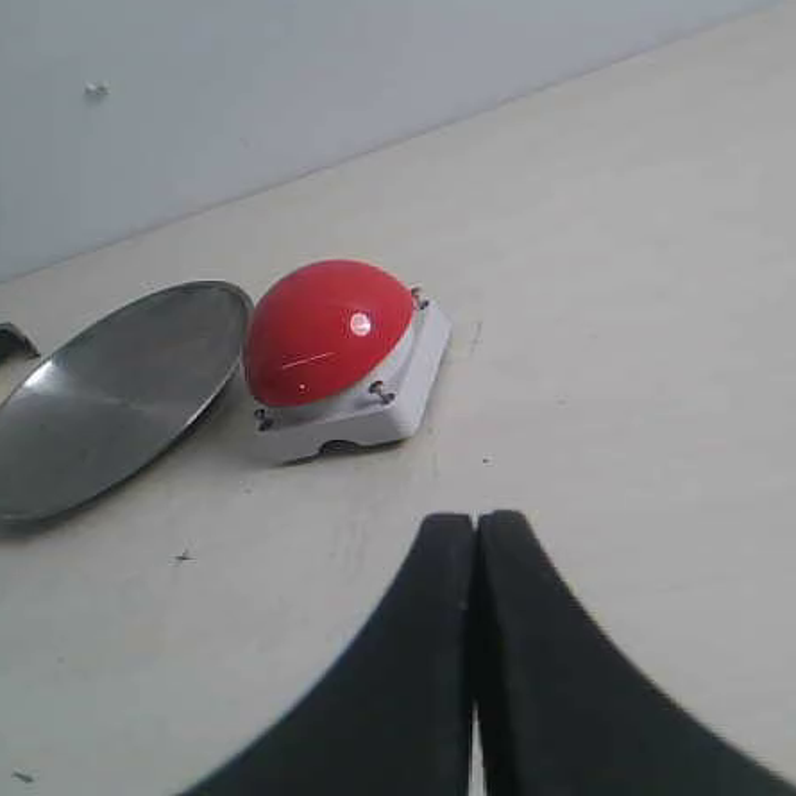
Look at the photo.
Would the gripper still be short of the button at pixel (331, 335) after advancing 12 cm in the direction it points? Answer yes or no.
Yes.

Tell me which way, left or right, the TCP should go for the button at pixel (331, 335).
Left.

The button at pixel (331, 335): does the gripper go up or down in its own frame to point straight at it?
Down.

